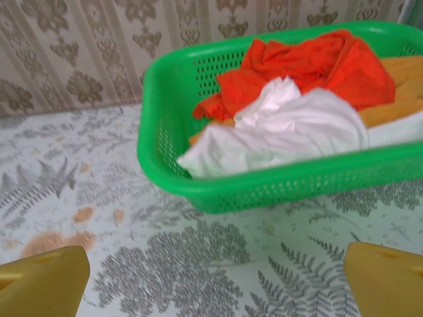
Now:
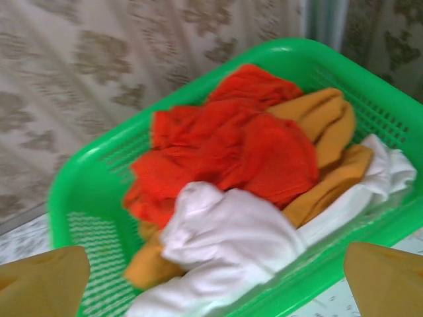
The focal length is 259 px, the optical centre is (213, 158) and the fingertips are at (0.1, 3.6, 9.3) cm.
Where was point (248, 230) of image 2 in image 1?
[325, 113]
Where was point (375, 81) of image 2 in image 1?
out of view
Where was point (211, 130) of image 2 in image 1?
[304, 55]
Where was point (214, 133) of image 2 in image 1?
[306, 56]
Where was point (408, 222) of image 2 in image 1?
out of view
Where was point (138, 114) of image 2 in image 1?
[238, 39]
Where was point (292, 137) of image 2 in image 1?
[381, 67]
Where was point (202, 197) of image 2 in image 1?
[286, 90]
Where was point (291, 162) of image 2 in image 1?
[374, 82]
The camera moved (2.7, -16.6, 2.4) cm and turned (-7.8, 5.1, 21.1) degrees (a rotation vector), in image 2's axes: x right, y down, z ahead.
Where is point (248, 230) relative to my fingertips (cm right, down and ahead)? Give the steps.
In image 1: (325, 113)
Lens distortion: small
Corrected for the turn = (325, 113) rotated by (7.8, -5.1, -21.1) degrees = (273, 44)
Parallax in y = 44 - 230 = -186 px
Pixels from centre = 44 - 158 = -114 px
Depth = (focal length * move down - pixels from centre * move ahead) / parallax = (259 * (-16.6) - (-114) * 2.4) / (-186) = (-4299.4 - (-273.6)) / (-186) = -4025.8 / (-186) = 21.6 cm
Right of the camera = (x - centre x) * depth / focal length = (248 - 213) * 21.6 / 259 = 2.9 cm
Down from the camera = (y - centre y) * depth / focal length = (230 - 158) * 21.6 / 259 = 6.0 cm
From the fingertips = (right, down, depth) - fingertips = (2.9, 6.0, 21.6) - (0.1, 3.6, 9.3) = (2.8, 2.4, 12.3) cm
Is that point where the fingertips would close? no
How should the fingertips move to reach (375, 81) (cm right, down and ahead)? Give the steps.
In image 1: out of view, so can't triangulate
Depth ~ 26.1 cm
Right of the camera ~ 16.5 cm
Down from the camera ~ -7.8 cm
From the fingertips = (right, down, depth) - fingertips = (16.5, -7.8, 26.1) - (0.1, 3.6, 9.3) = (16.4, -11.4, 16.8) cm
Is that point where the fingertips would close? no
